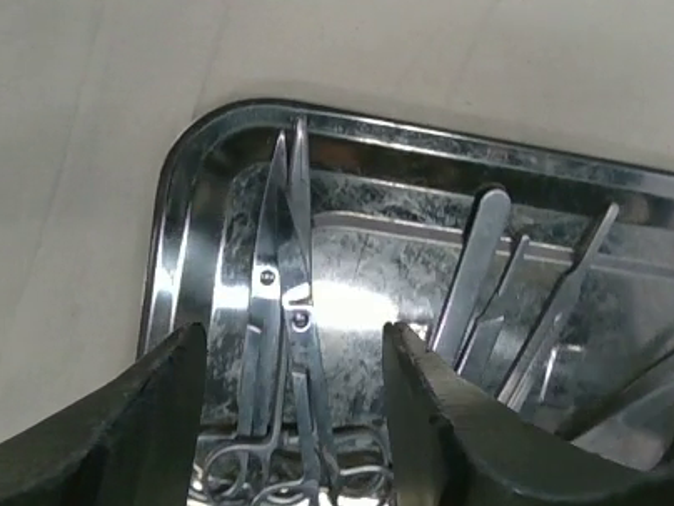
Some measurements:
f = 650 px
camera range to point (384, 445):
9.6 inches
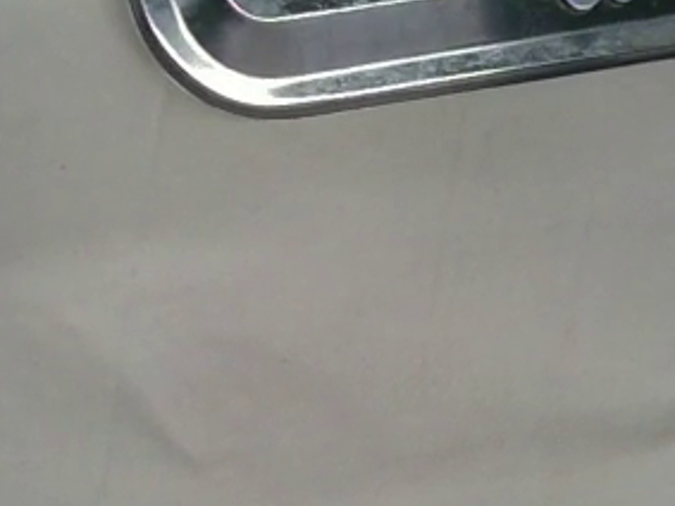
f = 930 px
camera range to point (580, 299):
10.5 inches
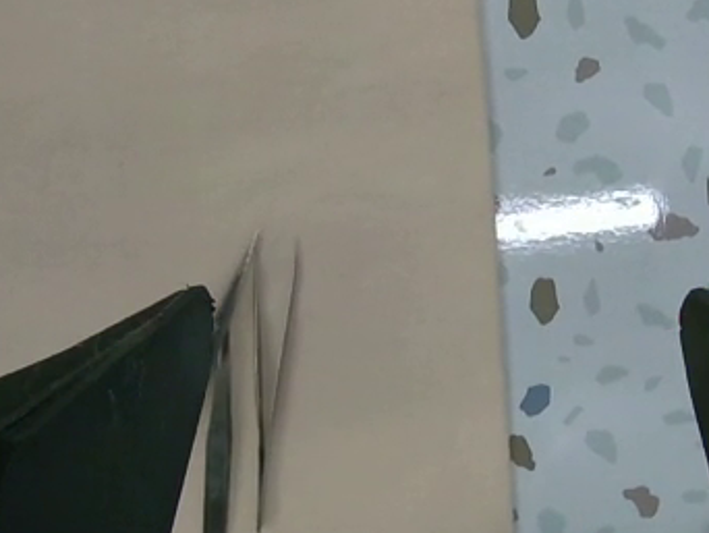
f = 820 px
camera range to point (40, 86):
12.6 inches
